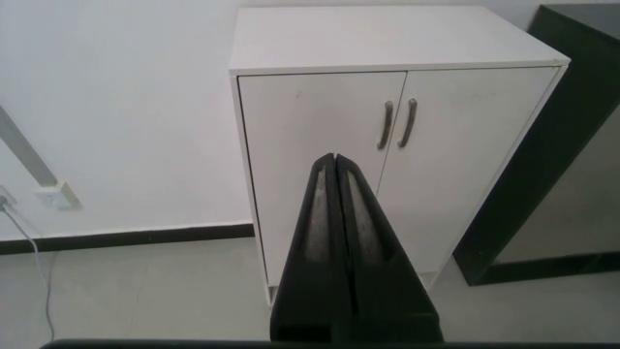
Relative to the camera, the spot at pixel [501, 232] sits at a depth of 98.9 centimeters.
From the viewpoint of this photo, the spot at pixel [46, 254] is 123.5 centimeters away.
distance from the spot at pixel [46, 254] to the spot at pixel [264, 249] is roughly 101.1 centimeters
